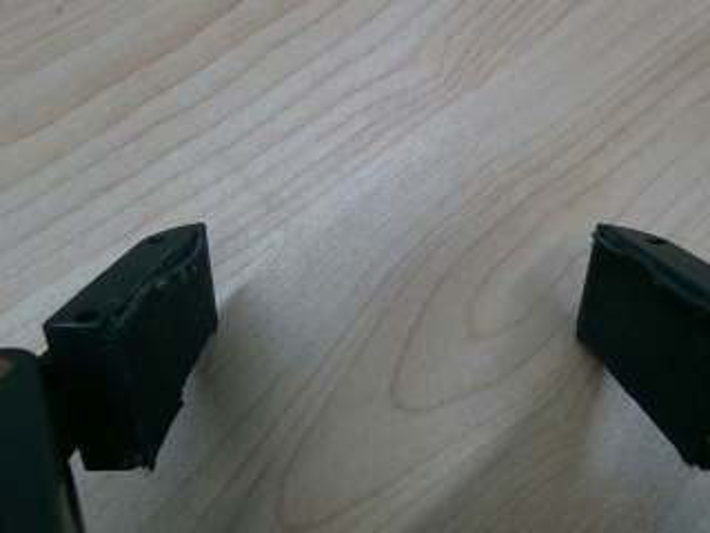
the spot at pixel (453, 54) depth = 13.4 cm
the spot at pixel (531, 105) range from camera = 12.6 cm
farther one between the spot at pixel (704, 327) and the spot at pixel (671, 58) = The spot at pixel (671, 58)
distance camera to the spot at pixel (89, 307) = 6.4 cm
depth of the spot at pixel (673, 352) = 7.0 cm
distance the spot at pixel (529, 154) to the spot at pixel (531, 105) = 1.6 cm
